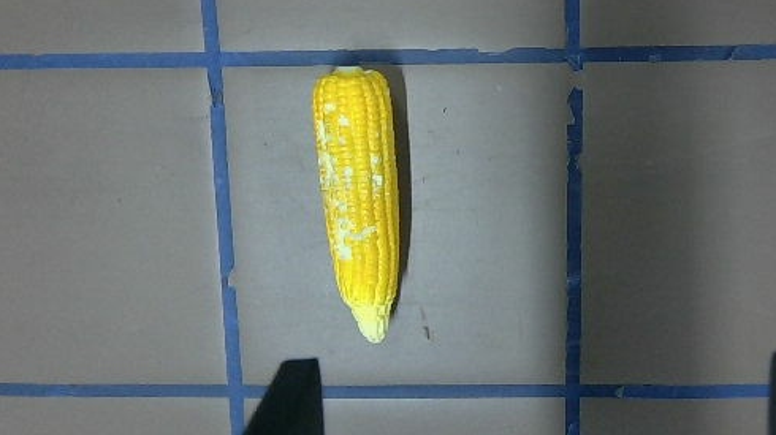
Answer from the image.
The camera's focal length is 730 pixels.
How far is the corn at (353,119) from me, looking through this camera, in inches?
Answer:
Roughly 17.3 in
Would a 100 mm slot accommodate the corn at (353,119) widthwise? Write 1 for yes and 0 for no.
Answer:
1
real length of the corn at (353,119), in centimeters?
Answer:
Roughly 18.0 cm
